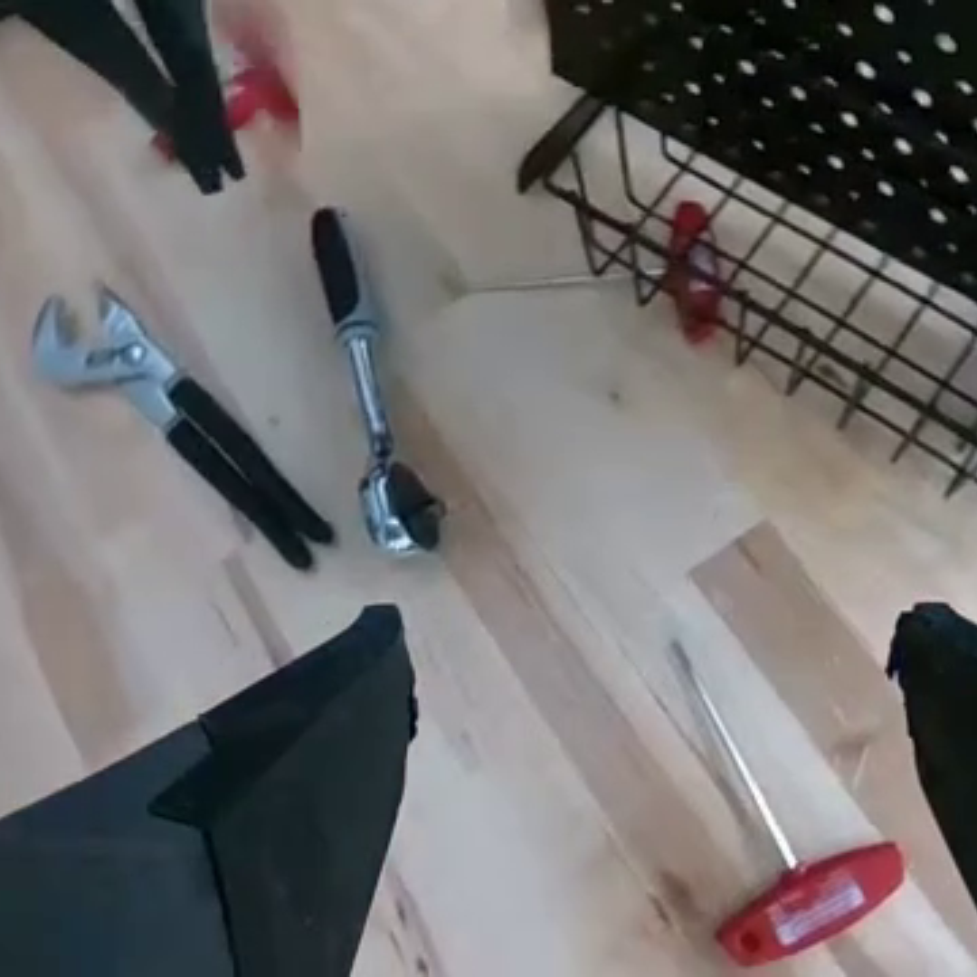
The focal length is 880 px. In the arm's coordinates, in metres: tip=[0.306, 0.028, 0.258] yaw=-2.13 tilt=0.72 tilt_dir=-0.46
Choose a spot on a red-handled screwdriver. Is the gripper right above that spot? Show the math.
Red-handled screwdriver: pixel (793, 883)
Where the gripper would land: (658, 767)
Gap right in the picture ≈ 0.050 m
Gap up in the picture ≈ -0.044 m
Picture right, in the arm's axes = (cos(yaw), sin(yaw)) = (cos(-2.13), sin(-2.13)) = (-0.531, -0.848)
Picture up, in the arm's axes = (-sin(yaw), cos(yaw)) = (0.848, -0.531)
Move = gap right × picture right + gap up × picture up = 0.050 × (-0.531, -0.848) + (-0.044) × (0.848, -0.531) = (-0.064, -0.019) m
Goal = tip + move = (0.306, 0.028) + (-0.064, -0.019) = (0.242, 0.009) m
Length of the move = √((-0.064)² + (-0.019)²) = 0.067 m
Lined up (within 0.02 m)? 0.067 ≥ 0.02, so no
